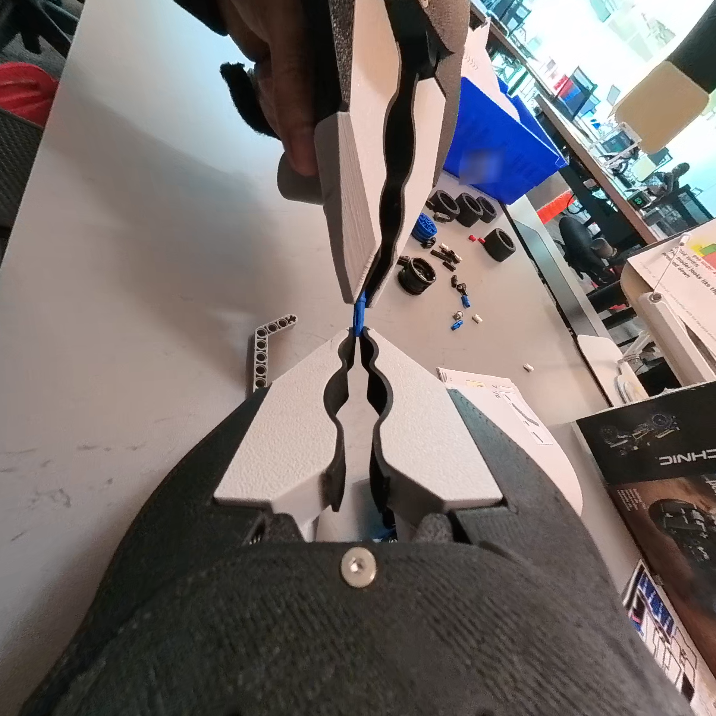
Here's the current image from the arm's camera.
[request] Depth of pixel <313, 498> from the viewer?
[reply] It's roughly 7.0 centimetres from the lens.
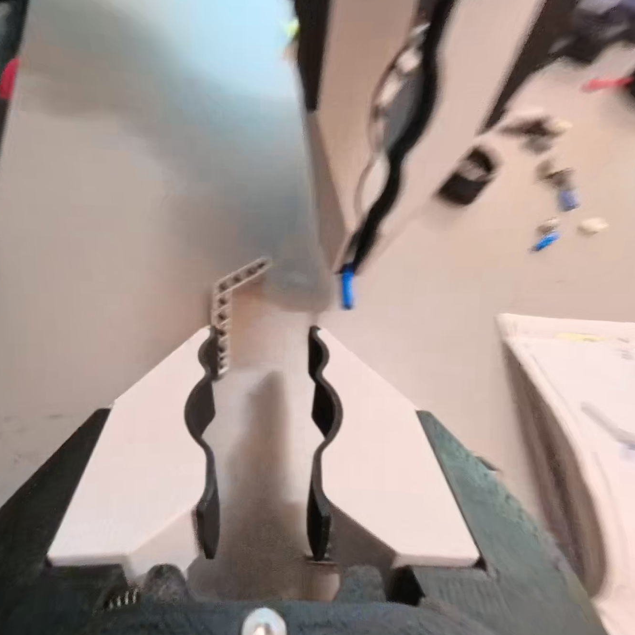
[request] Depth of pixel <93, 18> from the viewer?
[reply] It's roughly 25.9 centimetres from the lens.
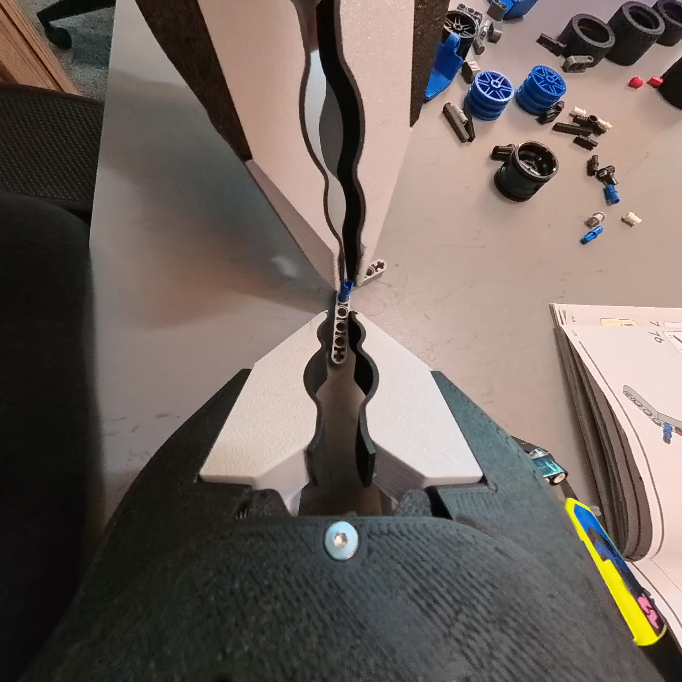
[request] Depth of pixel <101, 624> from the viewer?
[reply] It's roughly 4.1 centimetres from the lens.
